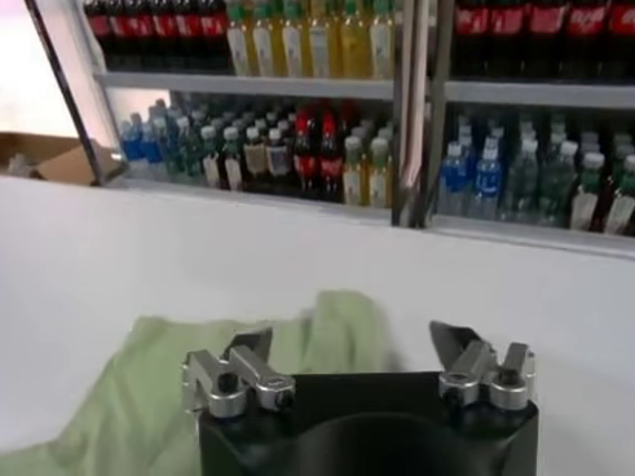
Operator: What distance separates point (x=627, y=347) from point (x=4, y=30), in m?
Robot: 2.731 m
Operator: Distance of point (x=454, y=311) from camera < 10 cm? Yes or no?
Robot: no
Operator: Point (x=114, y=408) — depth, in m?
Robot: 0.228 m
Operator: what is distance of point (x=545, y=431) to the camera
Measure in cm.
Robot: 19.3 cm
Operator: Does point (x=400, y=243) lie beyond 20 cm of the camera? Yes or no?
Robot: yes
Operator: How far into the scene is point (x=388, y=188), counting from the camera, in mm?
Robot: 1113 mm
